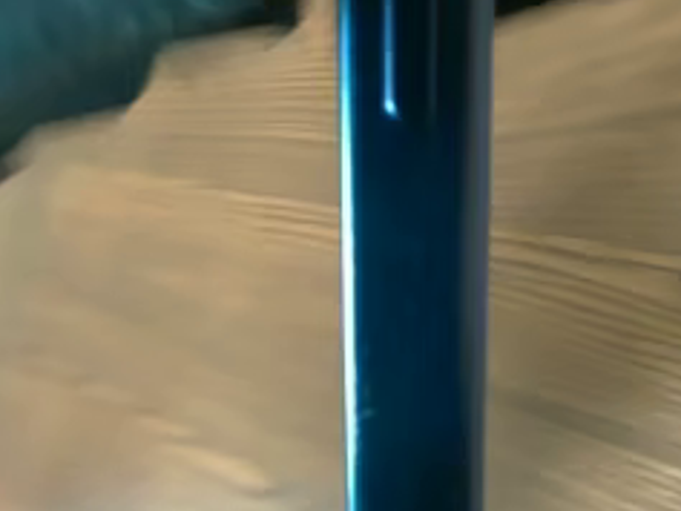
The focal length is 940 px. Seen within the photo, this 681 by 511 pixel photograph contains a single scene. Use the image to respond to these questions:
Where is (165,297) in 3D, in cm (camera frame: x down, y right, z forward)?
(3.0, -12.4, 69.1)

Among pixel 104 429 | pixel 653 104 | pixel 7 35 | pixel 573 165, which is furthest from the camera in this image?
pixel 104 429

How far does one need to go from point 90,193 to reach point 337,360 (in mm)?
394

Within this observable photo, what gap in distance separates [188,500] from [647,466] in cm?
33.4

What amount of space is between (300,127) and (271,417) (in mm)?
186

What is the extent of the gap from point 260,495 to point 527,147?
25.5 centimetres

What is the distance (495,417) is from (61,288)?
0.509 metres

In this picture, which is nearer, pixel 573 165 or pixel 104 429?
pixel 573 165

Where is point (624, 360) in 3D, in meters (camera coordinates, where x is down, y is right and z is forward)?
(0.044, 0.120, 0.381)

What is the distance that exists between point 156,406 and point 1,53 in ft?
2.071

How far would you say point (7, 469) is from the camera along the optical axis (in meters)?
0.825

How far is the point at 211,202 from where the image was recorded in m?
0.674

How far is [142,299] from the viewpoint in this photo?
0.718m

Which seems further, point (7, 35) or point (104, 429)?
point (104, 429)

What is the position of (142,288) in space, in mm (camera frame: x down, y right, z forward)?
(25, -146, 721)

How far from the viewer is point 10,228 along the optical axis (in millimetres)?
944

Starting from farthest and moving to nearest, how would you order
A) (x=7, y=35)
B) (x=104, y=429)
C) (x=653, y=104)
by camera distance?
1. (x=104, y=429)
2. (x=653, y=104)
3. (x=7, y=35)

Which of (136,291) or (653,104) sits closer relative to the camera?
(653,104)

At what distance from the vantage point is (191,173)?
0.706 meters

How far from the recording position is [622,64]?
16.52 inches

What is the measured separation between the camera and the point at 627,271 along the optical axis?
39.1 centimetres

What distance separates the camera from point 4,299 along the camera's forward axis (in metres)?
0.926

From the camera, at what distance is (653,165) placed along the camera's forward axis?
0.394 metres
